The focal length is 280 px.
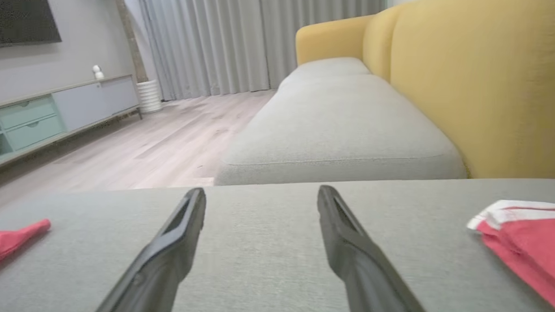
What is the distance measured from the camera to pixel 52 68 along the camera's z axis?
2.395 meters

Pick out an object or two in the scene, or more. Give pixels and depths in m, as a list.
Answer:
- low TV cabinet (9, 122): 1.700 m

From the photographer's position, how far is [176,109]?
3436 millimetres

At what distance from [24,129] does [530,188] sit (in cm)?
254.3

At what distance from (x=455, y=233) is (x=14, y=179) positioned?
8.102ft

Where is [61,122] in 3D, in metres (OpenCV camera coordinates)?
(-1.714, -0.271, 2.086)

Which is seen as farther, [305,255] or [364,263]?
[305,255]

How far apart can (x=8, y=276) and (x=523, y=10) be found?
2.704 ft

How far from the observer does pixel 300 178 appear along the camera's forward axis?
62.1 centimetres

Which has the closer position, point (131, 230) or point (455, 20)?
point (131, 230)

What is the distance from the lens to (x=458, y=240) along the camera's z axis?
277 millimetres

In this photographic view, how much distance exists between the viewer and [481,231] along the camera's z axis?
263 mm

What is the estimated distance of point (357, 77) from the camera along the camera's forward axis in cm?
143.8

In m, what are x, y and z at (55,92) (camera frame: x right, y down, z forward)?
(-1.723, -0.494, 2.043)

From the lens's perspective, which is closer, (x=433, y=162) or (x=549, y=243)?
(x=549, y=243)

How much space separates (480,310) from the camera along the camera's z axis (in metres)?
0.206

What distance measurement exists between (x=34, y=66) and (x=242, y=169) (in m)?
2.645

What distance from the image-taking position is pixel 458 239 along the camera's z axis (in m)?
0.279
